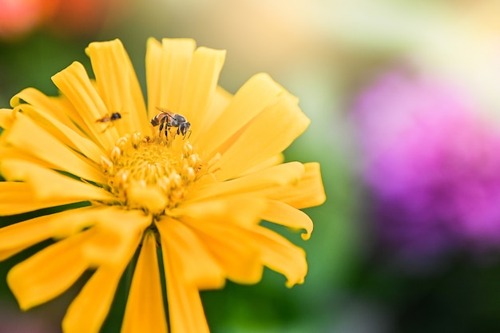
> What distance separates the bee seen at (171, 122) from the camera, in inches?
7.7 in
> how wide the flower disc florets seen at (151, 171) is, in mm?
23 mm
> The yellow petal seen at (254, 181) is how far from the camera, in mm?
170 mm
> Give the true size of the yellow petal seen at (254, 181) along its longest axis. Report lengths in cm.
2.3 cm
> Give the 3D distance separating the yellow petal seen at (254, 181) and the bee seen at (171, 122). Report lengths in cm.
3.4 cm
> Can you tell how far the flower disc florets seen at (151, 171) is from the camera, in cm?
18.6 cm
